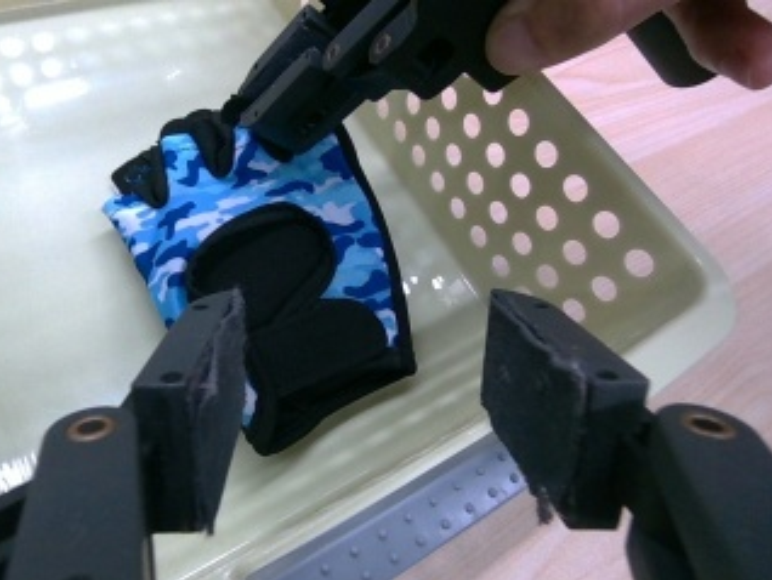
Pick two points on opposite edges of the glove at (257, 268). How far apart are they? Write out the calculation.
True span ≈ 8.9 cm
Endpoints: (163, 319), (377, 205)
Span in pixels = √((377 − 163)² + (319 − 205)²) = 242 px
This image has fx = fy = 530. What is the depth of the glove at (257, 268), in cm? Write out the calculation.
Depth = focal length × true span ÷ span in pixels = 530 × 8.9 ÷ 242 = 19.5 cm
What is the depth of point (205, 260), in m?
0.173
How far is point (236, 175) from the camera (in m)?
0.199
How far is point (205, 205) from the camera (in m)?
0.189
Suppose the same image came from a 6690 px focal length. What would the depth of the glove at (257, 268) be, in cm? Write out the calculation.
Depth = focal length × true span ÷ span in pixels = 6690 × 8.9 ÷ 242 = 246.0 cm
